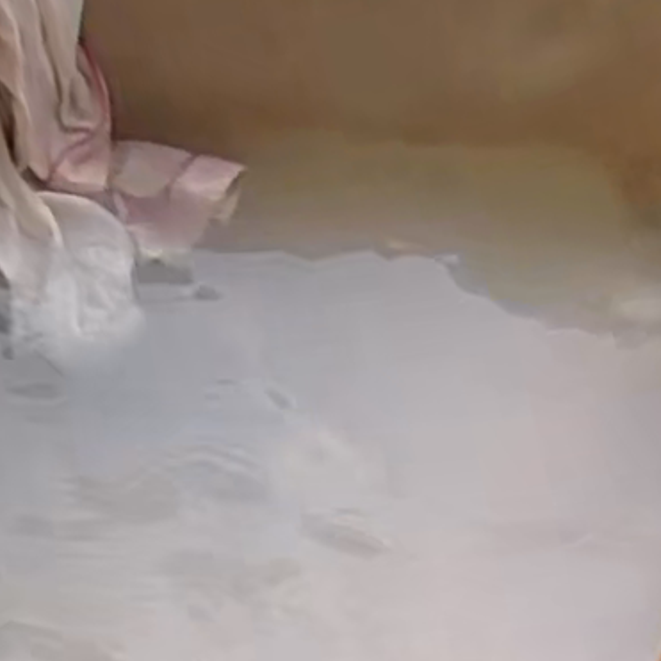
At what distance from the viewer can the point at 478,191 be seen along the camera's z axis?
2.536 ft

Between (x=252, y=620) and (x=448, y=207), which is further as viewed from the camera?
(x=448, y=207)

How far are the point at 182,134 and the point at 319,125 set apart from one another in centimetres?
8.8

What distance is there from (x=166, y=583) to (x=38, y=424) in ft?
0.39

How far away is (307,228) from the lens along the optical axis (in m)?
0.77

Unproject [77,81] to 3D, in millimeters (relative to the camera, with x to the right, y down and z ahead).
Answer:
(-154, -151, 760)

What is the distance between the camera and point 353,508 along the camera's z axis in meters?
0.61

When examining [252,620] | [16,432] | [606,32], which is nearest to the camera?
[252,620]

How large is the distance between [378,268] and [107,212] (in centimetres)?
16.4

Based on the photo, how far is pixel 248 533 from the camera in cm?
58.2

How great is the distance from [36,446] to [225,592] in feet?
0.41

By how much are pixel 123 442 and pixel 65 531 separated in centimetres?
5.8

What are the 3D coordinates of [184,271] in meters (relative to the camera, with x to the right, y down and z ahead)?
(-0.084, -0.034, 0.717)

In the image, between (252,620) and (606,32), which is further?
(606,32)

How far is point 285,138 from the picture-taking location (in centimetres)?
79.2

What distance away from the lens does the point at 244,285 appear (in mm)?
709

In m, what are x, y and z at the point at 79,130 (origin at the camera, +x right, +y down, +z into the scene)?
(-0.154, -0.122, 0.765)

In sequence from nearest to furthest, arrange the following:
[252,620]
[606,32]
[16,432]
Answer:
[252,620] < [16,432] < [606,32]

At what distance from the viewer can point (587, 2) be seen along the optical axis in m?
0.74

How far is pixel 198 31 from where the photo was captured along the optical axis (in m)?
0.78

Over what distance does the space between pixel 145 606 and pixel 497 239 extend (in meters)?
0.32

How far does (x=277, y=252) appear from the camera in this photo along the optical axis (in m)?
0.74
